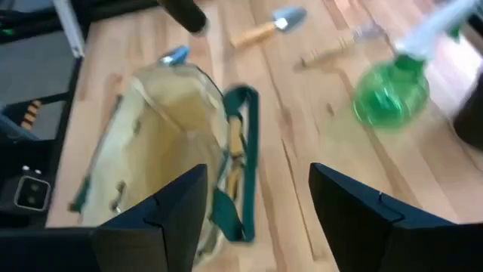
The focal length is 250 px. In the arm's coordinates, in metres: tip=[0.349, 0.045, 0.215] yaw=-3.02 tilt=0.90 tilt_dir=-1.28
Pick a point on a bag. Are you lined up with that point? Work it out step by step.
Bag: pixel (163, 151)
Going straight down, the gripper lands at: (286, 238)
Error right in the picture ≈ -0.145 m
Error up in the picture ≈ 0.099 m
Picture right, in the arm's axes = (cos(yaw), sin(yaw)) = (cos(-3.02), sin(-3.02)) = (-0.993, -0.121)
Picture up, in the arm's axes = (-sin(yaw), cos(yaw)) = (0.121, -0.993)
Move = error right * picture right + error up * picture up = -0.145 * (-0.993, -0.121) + 0.099 * (0.121, -0.993) = (0.156, -0.081) m
Goal = tip + move = (0.349, 0.045) + (0.156, -0.081) = (0.505, -0.036) m
Length of the move = sqrt(0.156^2 + (-0.081)^2) = 0.176 m
Lined up (within 0.02 m)? 0.176 >= 0.02, so no
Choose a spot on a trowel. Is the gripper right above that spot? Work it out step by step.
Trowel: pixel (263, 28)
Going straight down, the gripper lands at: (286, 238)
Error right in the picture ≈ -0.009 m
Error up in the picture ≈ 0.367 m
Picture right, in the arm's axes = (cos(yaw), sin(yaw)) = (cos(-3.02), sin(-3.02)) = (-0.993, -0.121)
Picture up, in the arm's axes = (-sin(yaw), cos(yaw)) = (0.121, -0.993)
Move = error right * picture right + error up * picture up = -0.009 * (-0.993, -0.121) + 0.367 * (0.121, -0.993) = (0.053, -0.363) m
Goal = tip + move = (0.349, 0.045) + (0.053, -0.363) = (0.402, -0.318) m
Length of the move = sqrt(0.053^2 + (-0.363)^2) = 0.367 m
Lined up (within 0.02 m)? 0.367 >= 0.02, so no
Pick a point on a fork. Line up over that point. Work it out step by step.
Fork: pixel (340, 46)
Going straight down, the gripper lands at: (286, 238)
Error right in the picture ≈ 0.124 m
Error up in the picture ≈ 0.310 m
Picture right, in the arm's axes = (cos(yaw), sin(yaw)) = (cos(-3.02), sin(-3.02)) = (-0.993, -0.121)
Picture up, in the arm's axes = (-sin(yaw), cos(yaw)) = (0.121, -0.993)
Move = error right * picture right + error up * picture up = 0.124 * (-0.993, -0.121) + 0.310 * (0.121, -0.993) = (-0.086, -0.323) m
Goal = tip + move = (0.349, 0.045) + (-0.086, -0.323) = (0.263, -0.278) m
Length of the move = sqrt((-0.086)^2 + (-0.323)^2) = 0.334 m
Lined up already (within 0.02 m)? 0.334 >= 0.02, so no
